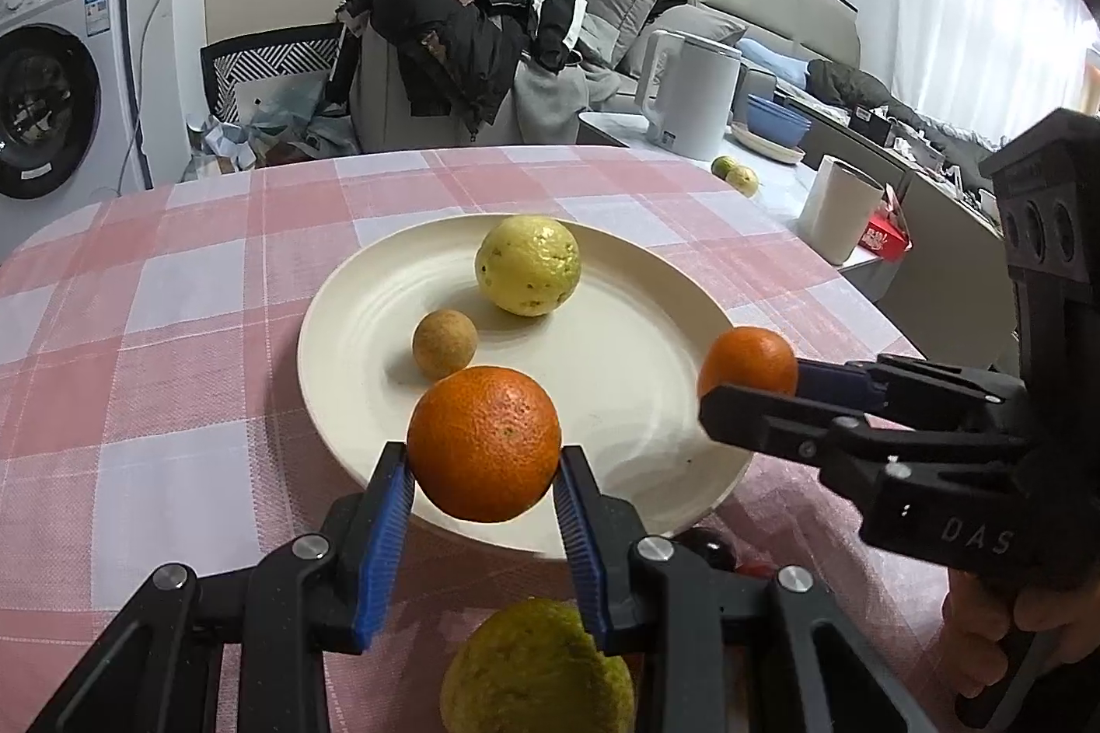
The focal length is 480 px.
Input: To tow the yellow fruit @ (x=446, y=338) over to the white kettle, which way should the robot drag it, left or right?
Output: right
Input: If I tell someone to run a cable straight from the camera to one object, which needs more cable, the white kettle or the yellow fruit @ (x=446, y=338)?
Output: the white kettle
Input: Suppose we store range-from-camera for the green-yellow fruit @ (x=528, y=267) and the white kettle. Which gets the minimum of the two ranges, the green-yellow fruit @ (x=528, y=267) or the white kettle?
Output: the green-yellow fruit
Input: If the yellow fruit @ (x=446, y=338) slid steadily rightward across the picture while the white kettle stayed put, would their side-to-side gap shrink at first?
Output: yes
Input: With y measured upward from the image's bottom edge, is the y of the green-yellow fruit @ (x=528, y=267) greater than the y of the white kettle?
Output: no
